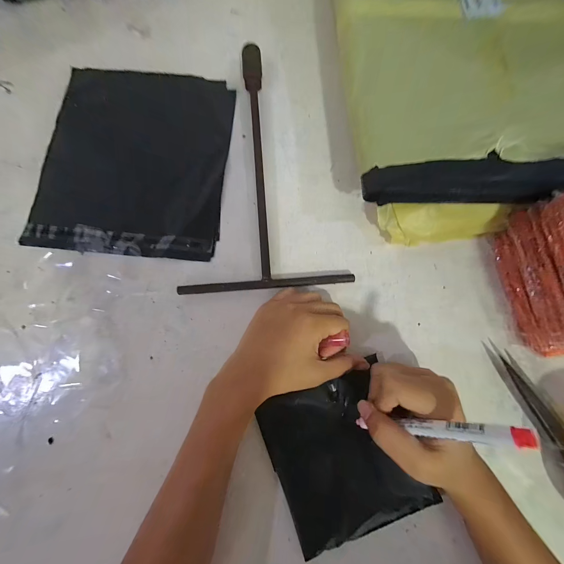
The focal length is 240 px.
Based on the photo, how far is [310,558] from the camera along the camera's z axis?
0.202m

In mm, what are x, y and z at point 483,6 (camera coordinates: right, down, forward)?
(206, -281, 245)

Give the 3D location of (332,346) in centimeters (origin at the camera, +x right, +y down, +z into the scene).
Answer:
(4.5, 5.7, 21.2)

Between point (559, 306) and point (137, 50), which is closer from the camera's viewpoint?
point (559, 306)

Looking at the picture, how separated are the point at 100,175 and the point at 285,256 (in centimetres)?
24.8

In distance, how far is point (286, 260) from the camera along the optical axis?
10.19 inches

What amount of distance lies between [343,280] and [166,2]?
44.7 centimetres

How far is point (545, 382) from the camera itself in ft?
0.776

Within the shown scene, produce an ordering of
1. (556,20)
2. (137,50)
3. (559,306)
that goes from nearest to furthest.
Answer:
(559,306)
(556,20)
(137,50)

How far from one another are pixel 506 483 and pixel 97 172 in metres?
0.540

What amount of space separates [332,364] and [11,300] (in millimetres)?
329

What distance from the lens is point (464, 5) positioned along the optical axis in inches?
9.71

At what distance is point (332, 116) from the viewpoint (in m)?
0.293

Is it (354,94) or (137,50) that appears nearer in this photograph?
(354,94)

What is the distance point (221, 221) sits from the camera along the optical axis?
0.882 ft

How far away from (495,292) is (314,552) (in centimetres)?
29.8

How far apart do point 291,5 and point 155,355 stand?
48.5cm

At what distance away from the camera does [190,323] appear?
0.246m

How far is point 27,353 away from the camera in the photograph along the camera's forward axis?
237 mm

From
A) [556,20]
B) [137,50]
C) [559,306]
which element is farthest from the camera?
[137,50]

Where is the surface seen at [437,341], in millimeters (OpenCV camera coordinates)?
(160, 61, 247)

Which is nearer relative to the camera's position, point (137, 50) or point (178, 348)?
point (178, 348)

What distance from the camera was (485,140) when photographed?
21.1 cm
